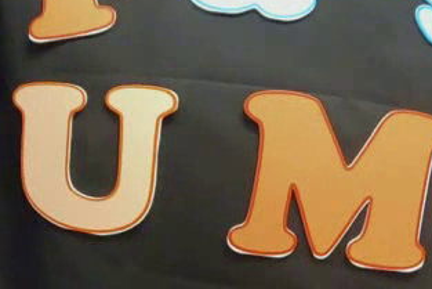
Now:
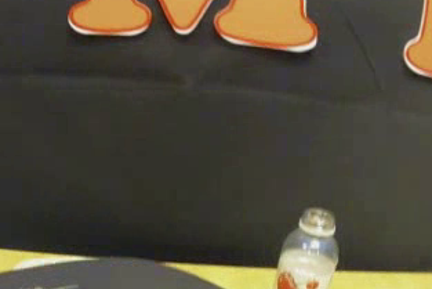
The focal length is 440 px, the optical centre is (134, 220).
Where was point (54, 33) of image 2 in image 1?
[211, 246]
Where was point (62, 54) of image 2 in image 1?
[215, 265]
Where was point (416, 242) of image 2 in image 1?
out of view
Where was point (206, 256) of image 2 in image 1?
out of view
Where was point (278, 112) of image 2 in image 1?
out of view
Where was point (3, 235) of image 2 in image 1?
out of view
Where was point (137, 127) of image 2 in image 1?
out of view
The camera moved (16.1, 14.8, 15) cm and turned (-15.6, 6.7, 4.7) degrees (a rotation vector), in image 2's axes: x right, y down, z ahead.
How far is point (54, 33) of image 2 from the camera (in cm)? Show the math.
In image 1: (211, 246)
Lens distortion: too large to triangulate
Estimated depth ~ 59.0 cm
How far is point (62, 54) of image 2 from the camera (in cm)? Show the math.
In image 1: (215, 265)
Lens distortion: too large to triangulate
Estimated depth ~ 60.6 cm
